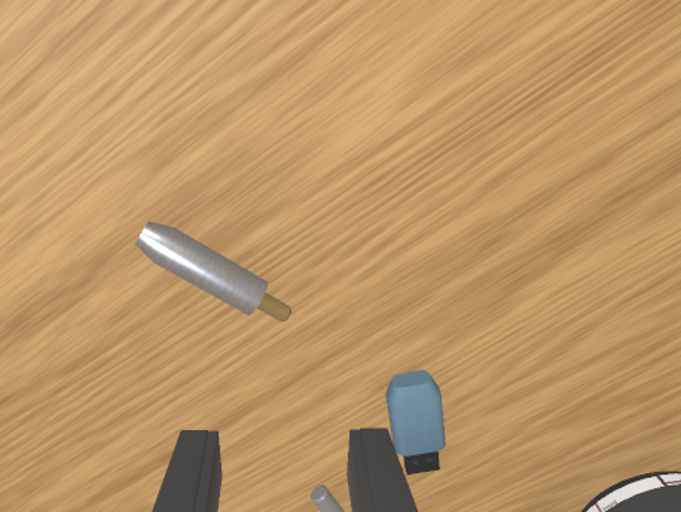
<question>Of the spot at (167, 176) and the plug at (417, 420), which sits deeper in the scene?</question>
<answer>plug at (417, 420)</answer>
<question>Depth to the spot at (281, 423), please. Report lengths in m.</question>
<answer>0.177</answer>
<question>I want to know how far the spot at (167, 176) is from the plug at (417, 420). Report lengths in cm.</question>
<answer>11.1</answer>
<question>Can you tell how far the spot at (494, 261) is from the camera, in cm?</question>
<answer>16.0</answer>
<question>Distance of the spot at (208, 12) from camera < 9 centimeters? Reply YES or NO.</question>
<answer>NO</answer>
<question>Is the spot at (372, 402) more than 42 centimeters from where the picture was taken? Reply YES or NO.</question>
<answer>NO</answer>
